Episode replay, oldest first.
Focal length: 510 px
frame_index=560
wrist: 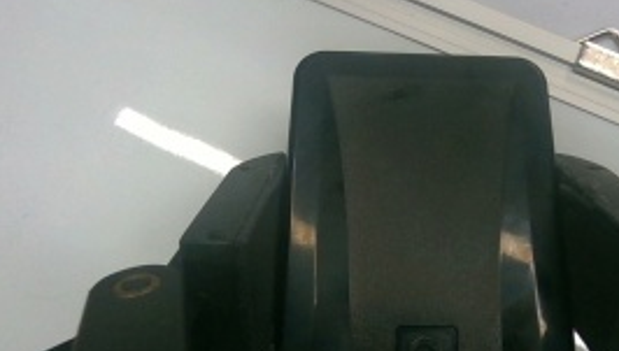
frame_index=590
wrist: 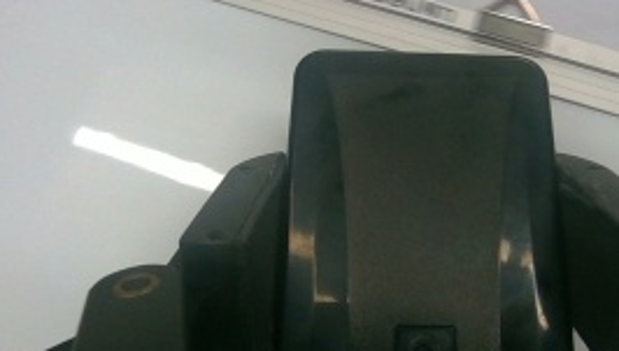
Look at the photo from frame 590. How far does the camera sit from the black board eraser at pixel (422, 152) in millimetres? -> 88 millimetres
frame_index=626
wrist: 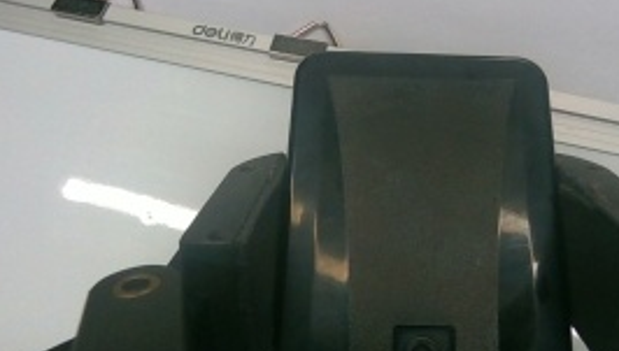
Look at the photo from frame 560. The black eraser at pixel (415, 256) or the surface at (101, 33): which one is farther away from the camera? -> the surface at (101, 33)
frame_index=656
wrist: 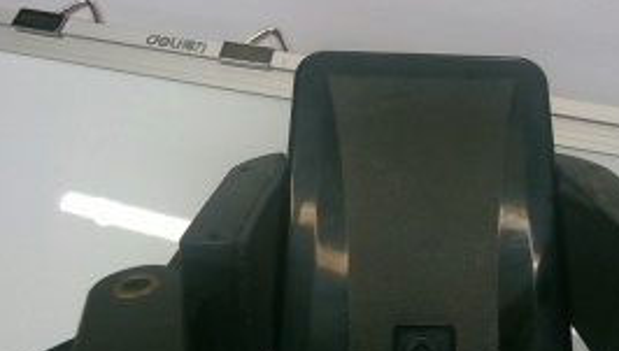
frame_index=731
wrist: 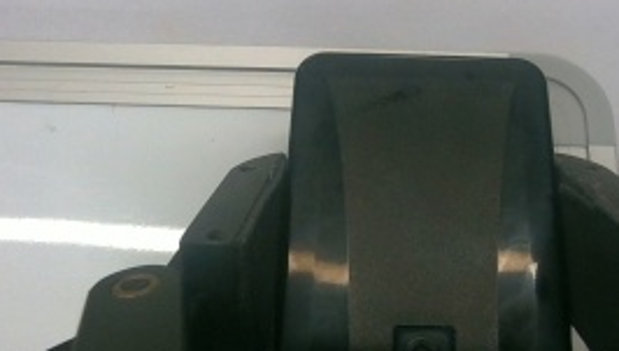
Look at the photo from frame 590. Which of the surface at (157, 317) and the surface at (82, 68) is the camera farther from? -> the surface at (82, 68)
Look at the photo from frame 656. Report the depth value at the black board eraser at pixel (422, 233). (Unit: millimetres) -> 82 millimetres
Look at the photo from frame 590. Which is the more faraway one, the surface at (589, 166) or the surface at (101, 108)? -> the surface at (101, 108)
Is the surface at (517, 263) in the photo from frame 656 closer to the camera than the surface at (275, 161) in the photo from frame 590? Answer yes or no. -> yes
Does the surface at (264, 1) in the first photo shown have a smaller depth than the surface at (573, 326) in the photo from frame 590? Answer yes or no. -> no
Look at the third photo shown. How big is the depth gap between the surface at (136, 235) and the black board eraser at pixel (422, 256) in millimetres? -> 77 millimetres
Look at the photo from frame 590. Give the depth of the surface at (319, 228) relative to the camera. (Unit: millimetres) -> 86 millimetres
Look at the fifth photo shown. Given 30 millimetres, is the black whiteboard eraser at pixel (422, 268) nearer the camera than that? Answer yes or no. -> no
